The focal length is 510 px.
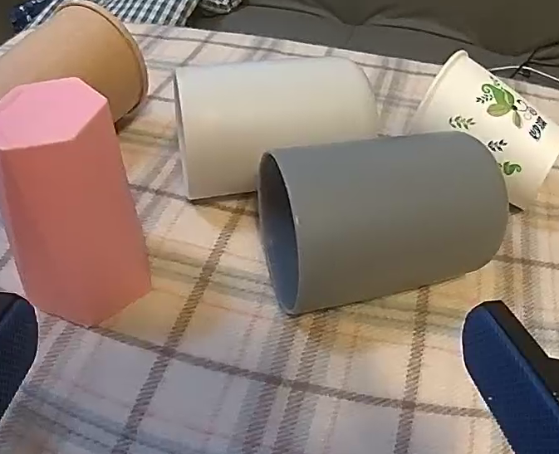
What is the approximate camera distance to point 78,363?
20.8 cm

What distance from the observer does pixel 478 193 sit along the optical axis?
207 mm

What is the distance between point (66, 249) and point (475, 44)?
2.920 ft

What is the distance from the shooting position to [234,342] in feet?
0.728

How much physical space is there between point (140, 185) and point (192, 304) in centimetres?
9.0

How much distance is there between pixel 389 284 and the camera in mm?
211

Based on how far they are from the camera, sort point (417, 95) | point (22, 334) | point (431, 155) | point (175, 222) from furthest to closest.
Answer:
point (417, 95) > point (175, 222) > point (431, 155) > point (22, 334)

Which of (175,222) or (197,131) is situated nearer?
(197,131)

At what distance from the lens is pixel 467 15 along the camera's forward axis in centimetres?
84.7

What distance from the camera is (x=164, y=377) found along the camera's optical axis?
20.8 cm

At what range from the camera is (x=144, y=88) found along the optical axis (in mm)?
303

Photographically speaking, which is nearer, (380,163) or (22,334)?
(22,334)

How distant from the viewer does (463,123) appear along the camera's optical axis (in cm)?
26.2

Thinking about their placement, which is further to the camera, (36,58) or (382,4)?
(382,4)

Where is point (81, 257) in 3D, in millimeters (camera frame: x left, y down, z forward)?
(80, 14, 198)

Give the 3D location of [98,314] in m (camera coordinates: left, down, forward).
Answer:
(0.081, 0.042, 0.220)

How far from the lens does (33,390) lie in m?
0.195

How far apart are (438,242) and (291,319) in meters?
0.075

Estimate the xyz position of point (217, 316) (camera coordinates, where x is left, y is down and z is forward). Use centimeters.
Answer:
(2.8, 4.1, 23.2)

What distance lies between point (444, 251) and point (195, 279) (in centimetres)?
11.7

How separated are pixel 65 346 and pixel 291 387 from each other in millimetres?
101

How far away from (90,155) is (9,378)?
105mm

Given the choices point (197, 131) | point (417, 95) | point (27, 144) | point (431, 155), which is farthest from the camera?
point (417, 95)
